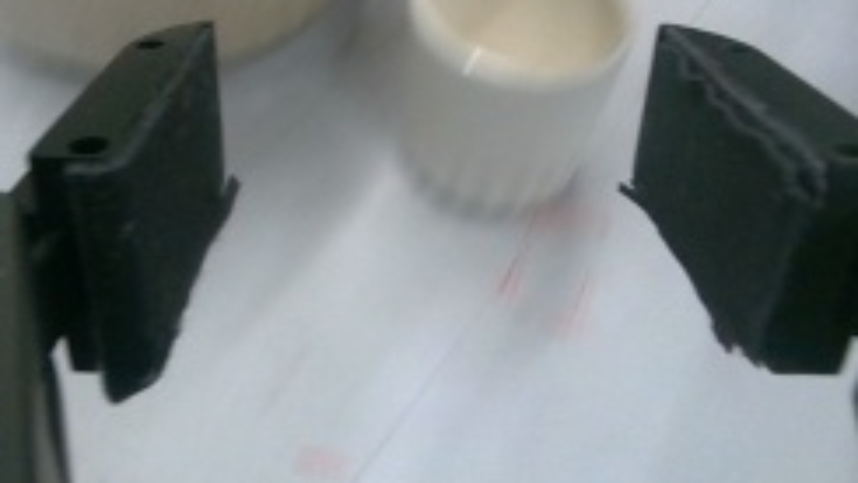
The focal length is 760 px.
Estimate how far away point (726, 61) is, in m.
0.100
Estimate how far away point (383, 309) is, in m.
0.231
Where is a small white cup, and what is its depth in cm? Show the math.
Pixel: (516, 89)
Edge pixels: (407, 32), (599, 110)
Span in pixels = √((599 - 407)² + (110 - 32)²) = 207 px
Physical span ≈ 5.8 cm
Distance = focal length × physical span / span in pixels = 760 × 5.8 / 207 = 21.3 cm
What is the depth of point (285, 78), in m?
0.286
